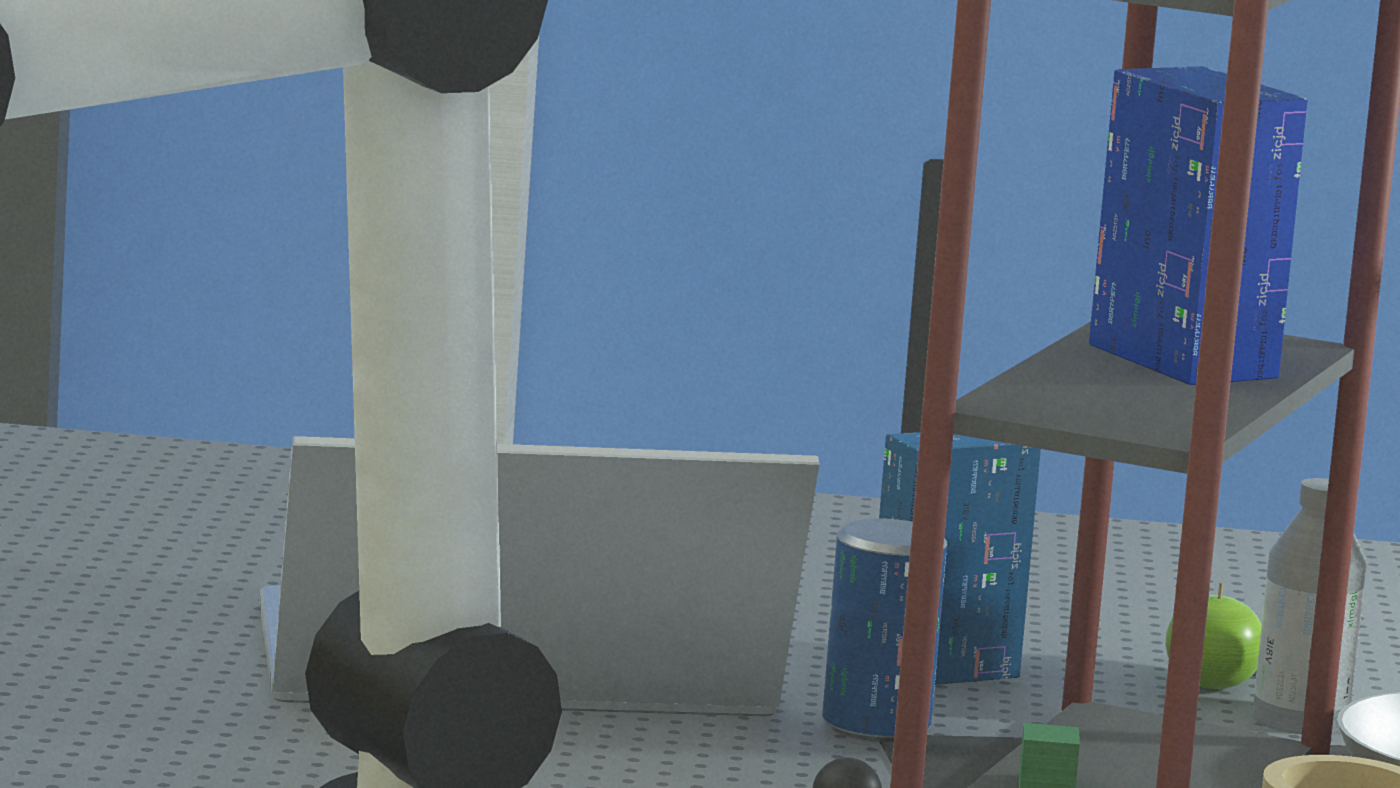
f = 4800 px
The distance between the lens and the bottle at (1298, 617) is 9.6 ft.
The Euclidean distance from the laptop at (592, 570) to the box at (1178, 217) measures 1.3 ft.
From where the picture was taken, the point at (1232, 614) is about 9.8 ft away.
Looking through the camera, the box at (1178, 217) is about 8.8 ft away.
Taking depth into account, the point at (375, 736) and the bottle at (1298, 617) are 2.2 ft apart.
